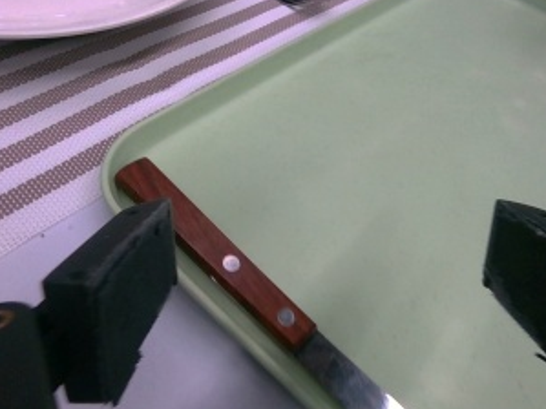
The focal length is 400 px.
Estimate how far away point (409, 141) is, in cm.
21.5
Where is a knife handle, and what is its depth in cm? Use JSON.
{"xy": [143, 181], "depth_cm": 16.4}
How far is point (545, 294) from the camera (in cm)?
7.7
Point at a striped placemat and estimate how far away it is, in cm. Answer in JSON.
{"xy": [22, 106], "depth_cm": 18.7}
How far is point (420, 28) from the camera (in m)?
0.29
